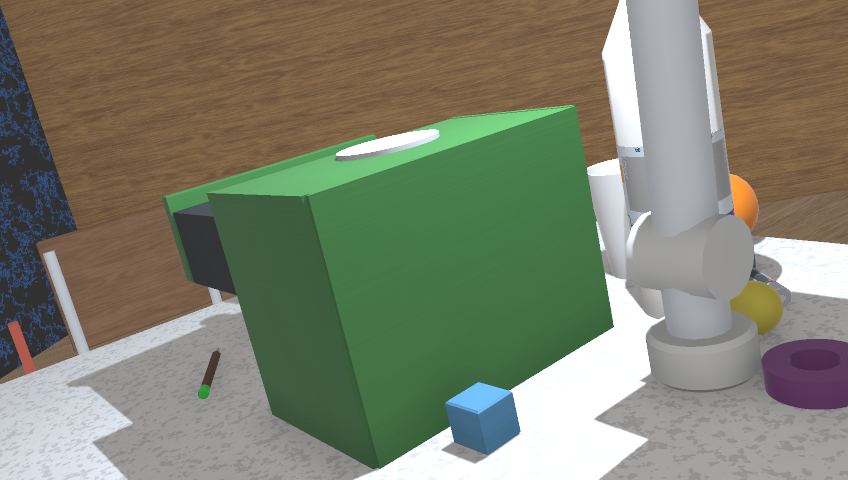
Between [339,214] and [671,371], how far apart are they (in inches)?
10.15

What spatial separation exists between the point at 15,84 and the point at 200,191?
4.159 meters

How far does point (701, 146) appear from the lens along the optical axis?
19.99 inches

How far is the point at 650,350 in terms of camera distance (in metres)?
0.558

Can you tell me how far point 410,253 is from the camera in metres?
0.537

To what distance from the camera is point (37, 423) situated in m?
0.761

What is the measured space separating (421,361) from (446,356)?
23 millimetres

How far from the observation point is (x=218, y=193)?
0.592 meters

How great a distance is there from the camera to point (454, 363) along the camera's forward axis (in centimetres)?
56.8

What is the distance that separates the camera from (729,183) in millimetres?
641

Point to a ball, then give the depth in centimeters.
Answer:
[759,305], 57.9 centimeters

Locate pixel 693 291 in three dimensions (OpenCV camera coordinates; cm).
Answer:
(18.4, 3.5, 52.3)

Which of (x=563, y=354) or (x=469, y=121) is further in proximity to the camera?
(x=469, y=121)

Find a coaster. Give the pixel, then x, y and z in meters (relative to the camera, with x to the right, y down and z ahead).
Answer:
[387, 145], at (-0.029, -0.076, 0.619)

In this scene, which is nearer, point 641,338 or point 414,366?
point 414,366

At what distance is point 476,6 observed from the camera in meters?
3.808

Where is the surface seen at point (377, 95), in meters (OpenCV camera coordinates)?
(-0.244, -0.758, 4.021)

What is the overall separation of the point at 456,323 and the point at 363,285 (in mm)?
88

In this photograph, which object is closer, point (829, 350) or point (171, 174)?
point (829, 350)
